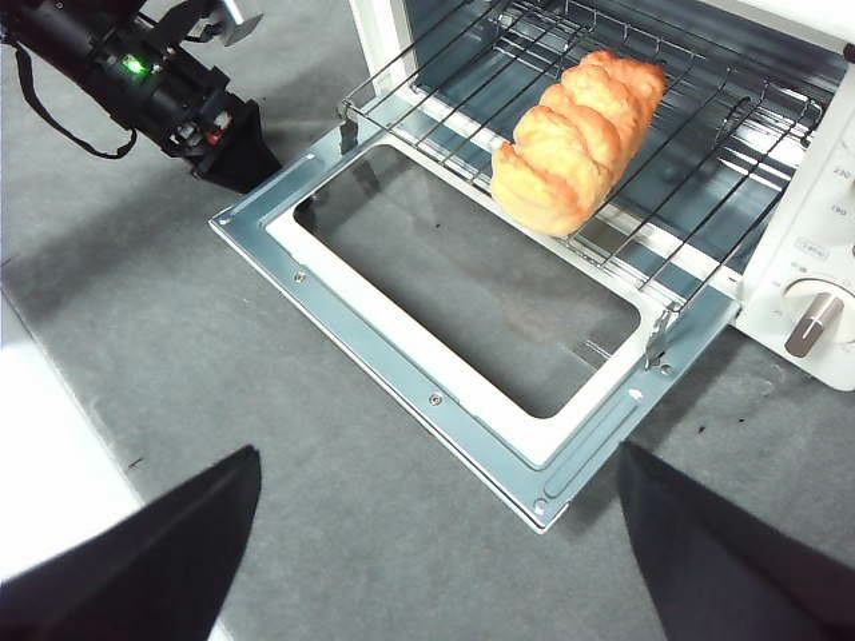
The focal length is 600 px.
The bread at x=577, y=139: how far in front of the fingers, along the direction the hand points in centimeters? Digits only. 20.0
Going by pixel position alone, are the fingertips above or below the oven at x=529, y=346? below
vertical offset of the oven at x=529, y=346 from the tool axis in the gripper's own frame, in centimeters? down: 8.0
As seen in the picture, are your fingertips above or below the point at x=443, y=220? below
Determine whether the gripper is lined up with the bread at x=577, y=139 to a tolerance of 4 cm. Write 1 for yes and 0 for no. 0
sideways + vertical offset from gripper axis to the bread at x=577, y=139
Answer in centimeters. right: 6.7; up: 4.7
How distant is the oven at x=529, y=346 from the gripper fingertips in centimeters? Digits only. 25.8
